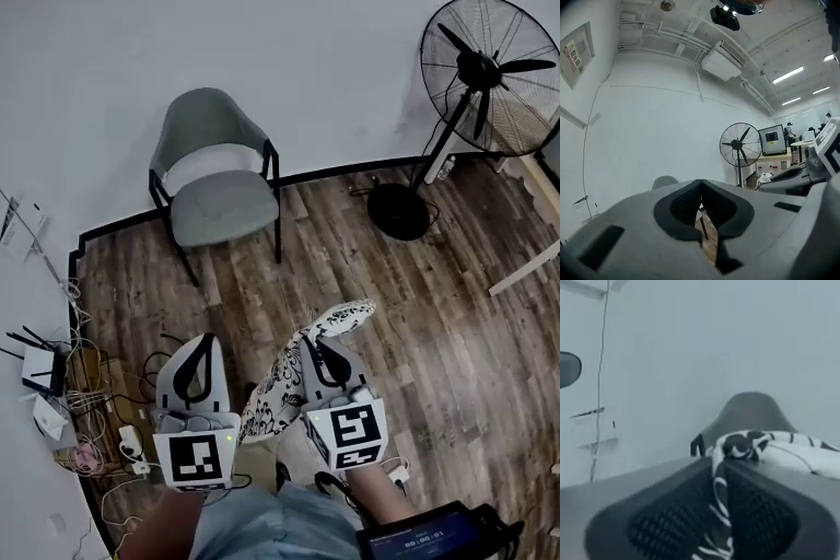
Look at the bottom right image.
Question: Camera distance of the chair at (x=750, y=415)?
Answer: around 115.1 centimeters

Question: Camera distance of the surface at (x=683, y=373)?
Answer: around 130.3 centimeters

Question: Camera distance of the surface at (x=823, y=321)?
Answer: around 95.6 centimeters

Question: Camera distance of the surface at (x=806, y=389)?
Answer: around 110.2 centimeters

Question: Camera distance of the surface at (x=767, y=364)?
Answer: around 113.0 centimeters

